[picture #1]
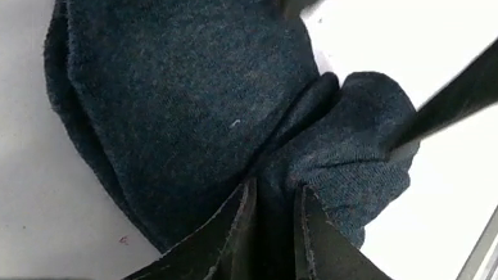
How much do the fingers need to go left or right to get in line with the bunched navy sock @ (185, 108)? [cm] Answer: left: 2.4 cm
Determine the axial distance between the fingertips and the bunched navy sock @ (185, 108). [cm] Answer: 1.0 cm
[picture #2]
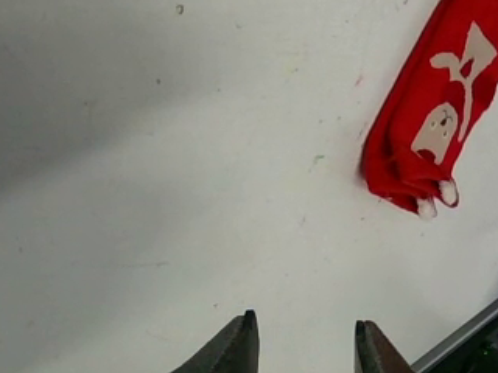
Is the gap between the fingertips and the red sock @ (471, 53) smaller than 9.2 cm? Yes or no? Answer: no
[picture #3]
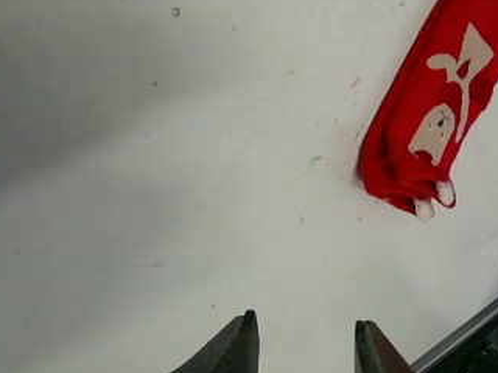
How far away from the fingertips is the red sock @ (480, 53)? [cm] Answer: 23.1 cm
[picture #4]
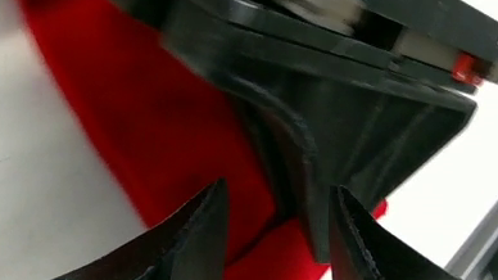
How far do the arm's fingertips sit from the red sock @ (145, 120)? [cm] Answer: 5.3 cm
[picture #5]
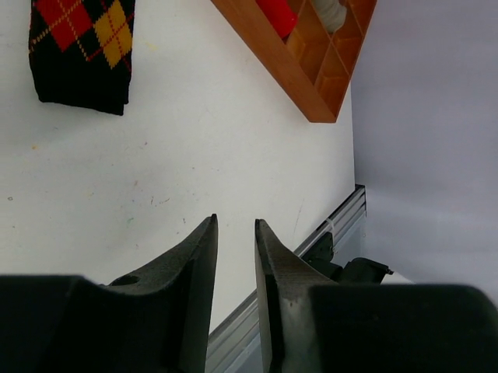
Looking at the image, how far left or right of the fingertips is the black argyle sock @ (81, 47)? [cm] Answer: left: 13.2 cm
